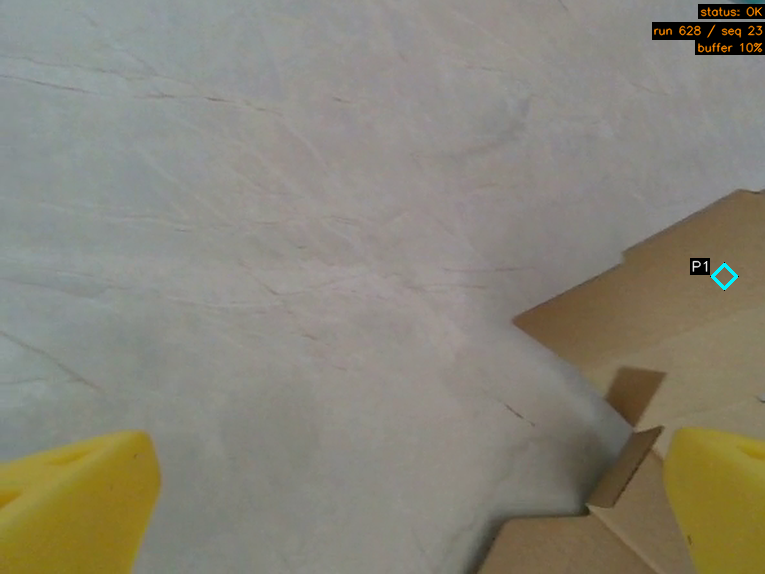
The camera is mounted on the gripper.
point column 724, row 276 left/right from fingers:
right by 9 cm
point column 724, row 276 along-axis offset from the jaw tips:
6 cm
